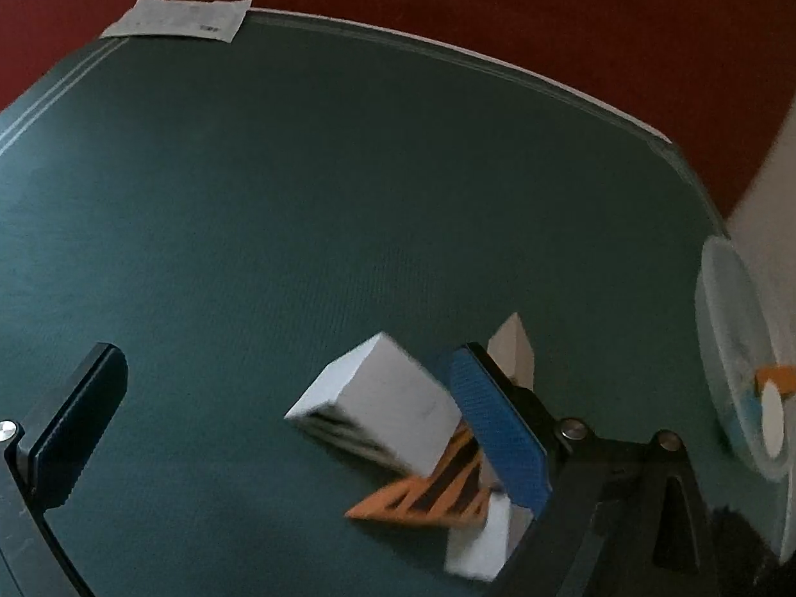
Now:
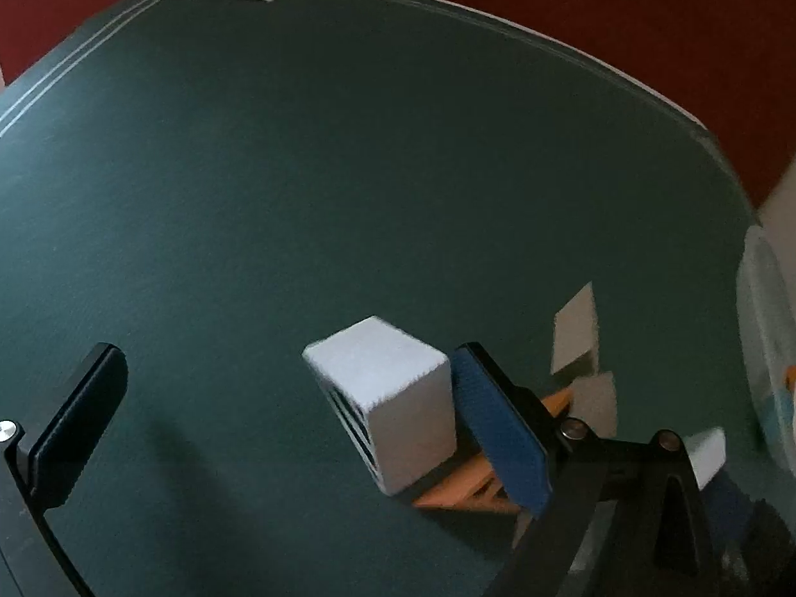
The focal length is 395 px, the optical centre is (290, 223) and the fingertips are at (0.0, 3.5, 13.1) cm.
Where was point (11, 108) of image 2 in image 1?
out of view
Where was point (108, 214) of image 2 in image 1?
[93, 243]
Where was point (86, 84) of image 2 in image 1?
[63, 121]
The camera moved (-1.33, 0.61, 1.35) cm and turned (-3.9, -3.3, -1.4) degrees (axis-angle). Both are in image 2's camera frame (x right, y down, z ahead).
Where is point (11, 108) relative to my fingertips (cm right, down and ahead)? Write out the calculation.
Same point in image 1: out of view, so can't triangulate
Depth by eye ≈ 20.4 cm
Right of the camera ≈ -18.4 cm
Down from the camera ≈ -7.6 cm
From the fingertips = (right, down, depth) − fingertips = (-18.4, -7.6, 20.4) − (0.0, 3.5, 13.1) = (-18.4, -11.1, 7.3) cm
Between the fingers? no
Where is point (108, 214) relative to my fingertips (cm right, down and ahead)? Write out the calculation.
Same point in image 1: (93, 243)
Lens distortion: too large to triangulate
Depth by eye ≈ 15.5 cm
Right of the camera ≈ -7.7 cm
Down from the camera ≈ -0.4 cm
From the fingertips = (right, down, depth) − fingertips = (-7.7, -0.4, 15.5) − (0.0, 3.5, 13.1) = (-7.7, -3.9, 2.4) cm
Between the fingers? no
